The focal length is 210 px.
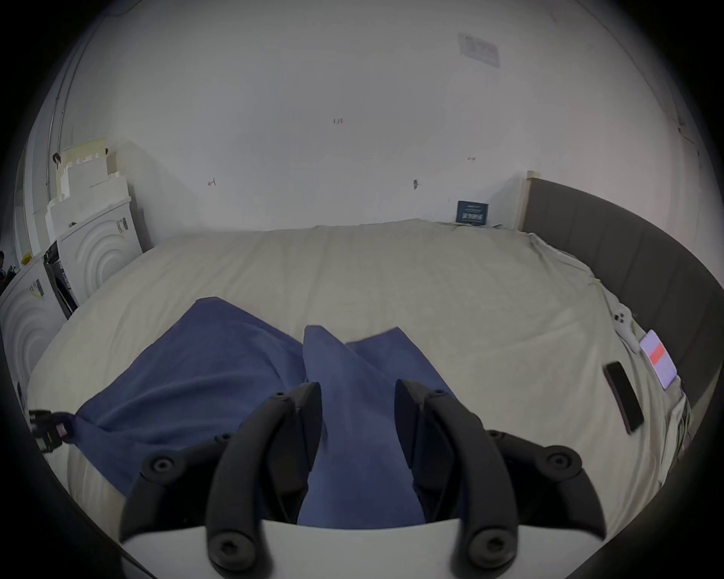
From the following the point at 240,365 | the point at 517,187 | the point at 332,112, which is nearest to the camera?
the point at 240,365

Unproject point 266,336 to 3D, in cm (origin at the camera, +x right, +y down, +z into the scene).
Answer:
(-15.2, 7.4, 31.5)

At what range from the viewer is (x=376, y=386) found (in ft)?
0.784

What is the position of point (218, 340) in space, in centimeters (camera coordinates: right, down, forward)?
(-24.7, 8.6, 30.8)

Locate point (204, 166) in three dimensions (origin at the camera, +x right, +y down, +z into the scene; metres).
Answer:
(-0.765, -0.602, 0.738)

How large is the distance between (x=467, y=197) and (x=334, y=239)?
2.239ft

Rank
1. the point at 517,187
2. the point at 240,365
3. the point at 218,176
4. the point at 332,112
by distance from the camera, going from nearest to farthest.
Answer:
1. the point at 240,365
2. the point at 332,112
3. the point at 218,176
4. the point at 517,187

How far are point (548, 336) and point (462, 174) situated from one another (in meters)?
0.826

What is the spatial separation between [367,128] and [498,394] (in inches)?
38.08

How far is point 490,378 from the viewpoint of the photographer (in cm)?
25.5

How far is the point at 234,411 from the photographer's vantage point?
21.0cm

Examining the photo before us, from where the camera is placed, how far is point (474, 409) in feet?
0.726

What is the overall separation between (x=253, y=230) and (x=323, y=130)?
22.25 inches

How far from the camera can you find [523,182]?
31.94 inches

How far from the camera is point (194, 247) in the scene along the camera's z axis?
709 mm

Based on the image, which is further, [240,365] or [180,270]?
[180,270]

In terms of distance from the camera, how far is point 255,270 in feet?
1.732

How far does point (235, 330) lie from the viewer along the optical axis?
1.077 feet

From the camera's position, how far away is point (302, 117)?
0.682m

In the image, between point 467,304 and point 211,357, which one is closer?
point 211,357

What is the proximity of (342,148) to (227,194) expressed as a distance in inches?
22.97

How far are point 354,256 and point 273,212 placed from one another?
0.568 metres

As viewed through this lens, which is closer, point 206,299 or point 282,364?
point 282,364
